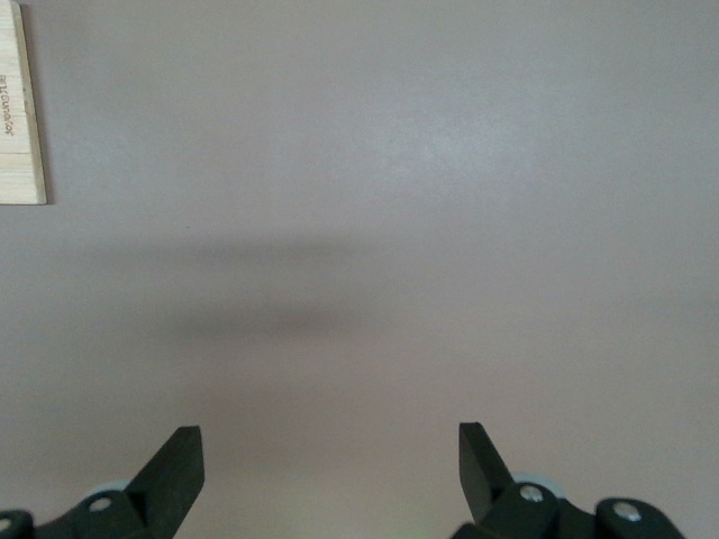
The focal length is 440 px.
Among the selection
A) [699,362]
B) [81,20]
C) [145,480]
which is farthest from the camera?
[699,362]

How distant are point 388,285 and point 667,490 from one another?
0.51m

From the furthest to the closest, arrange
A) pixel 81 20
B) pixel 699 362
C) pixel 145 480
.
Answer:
pixel 699 362, pixel 81 20, pixel 145 480

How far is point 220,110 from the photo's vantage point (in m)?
0.54

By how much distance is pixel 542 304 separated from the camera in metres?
0.58

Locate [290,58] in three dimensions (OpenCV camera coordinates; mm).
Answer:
(-88, -259, 527)

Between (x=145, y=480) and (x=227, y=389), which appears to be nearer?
(x=145, y=480)

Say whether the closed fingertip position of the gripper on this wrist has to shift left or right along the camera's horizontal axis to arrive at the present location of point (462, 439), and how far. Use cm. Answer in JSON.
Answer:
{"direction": "right", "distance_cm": 4.6}

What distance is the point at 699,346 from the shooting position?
58.3 centimetres

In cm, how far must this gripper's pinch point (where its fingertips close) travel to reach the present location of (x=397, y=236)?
41.9

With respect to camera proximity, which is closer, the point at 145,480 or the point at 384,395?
the point at 145,480

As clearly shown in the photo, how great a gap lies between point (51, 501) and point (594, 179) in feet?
2.97

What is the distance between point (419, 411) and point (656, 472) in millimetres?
356

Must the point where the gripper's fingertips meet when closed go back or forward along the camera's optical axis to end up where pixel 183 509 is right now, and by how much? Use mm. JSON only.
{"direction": "back", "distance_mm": 33}

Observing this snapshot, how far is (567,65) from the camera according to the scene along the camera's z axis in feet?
1.70

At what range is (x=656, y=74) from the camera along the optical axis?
518 mm

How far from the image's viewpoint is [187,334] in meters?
0.60

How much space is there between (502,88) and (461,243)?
0.641 feet

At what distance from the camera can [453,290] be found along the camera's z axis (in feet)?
1.90

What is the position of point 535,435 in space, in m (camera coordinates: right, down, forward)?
(0.246, 0.233, 0.615)

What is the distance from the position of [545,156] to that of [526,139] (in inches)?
1.27

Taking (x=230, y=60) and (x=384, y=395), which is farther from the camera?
(x=384, y=395)

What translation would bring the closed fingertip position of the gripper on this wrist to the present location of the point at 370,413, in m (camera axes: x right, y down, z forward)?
(0.022, 0.142, 0.451)

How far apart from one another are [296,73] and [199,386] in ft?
1.45

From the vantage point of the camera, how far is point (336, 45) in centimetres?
52.2

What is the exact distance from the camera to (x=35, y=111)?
0.54 metres

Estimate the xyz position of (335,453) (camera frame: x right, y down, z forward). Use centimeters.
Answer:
(-3.9, 26.4, 62.8)
